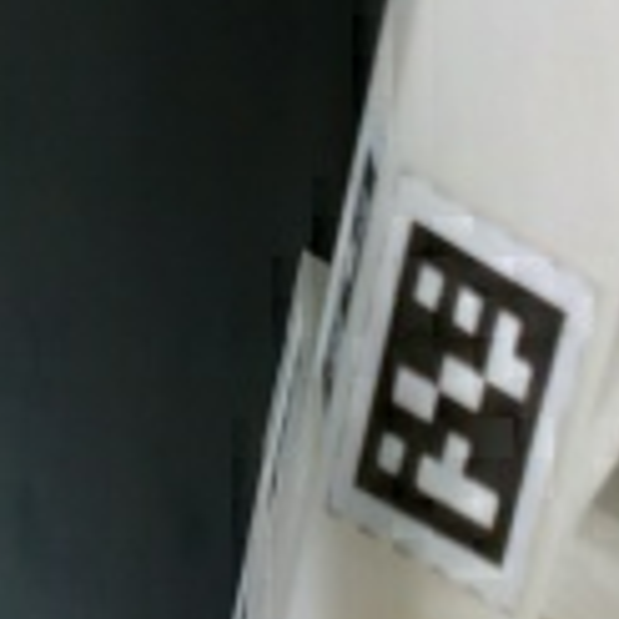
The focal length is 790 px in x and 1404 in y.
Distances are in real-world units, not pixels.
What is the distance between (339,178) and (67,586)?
0.094 meters

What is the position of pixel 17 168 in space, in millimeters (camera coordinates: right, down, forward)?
(-70, -19, 194)

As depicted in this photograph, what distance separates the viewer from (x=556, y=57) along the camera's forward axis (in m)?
0.094

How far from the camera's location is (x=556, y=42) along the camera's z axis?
0.309 feet

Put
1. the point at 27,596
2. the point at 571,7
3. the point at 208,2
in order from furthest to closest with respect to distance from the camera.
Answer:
the point at 27,596 → the point at 208,2 → the point at 571,7

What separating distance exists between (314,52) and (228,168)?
0.085 ft

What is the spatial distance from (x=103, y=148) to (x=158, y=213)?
0.016m

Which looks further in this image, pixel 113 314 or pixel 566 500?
pixel 113 314

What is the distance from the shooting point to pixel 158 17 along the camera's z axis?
189mm

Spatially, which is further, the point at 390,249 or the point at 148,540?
the point at 148,540

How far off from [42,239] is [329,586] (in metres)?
0.120

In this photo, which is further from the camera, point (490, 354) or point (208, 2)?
point (208, 2)

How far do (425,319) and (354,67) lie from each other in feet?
0.325

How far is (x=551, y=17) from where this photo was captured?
9.4 cm

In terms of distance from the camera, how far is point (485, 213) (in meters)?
0.097

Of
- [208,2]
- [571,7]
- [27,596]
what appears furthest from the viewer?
[27,596]

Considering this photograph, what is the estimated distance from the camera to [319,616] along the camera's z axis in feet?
0.339

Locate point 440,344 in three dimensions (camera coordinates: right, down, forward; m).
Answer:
(0.016, 0.002, 0.098)

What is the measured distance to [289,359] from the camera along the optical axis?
0.192 m

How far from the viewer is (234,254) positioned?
0.197m

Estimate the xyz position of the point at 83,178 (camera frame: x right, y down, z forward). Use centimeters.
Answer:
(-5.5, -1.8, 19.4)

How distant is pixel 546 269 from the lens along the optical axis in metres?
0.098
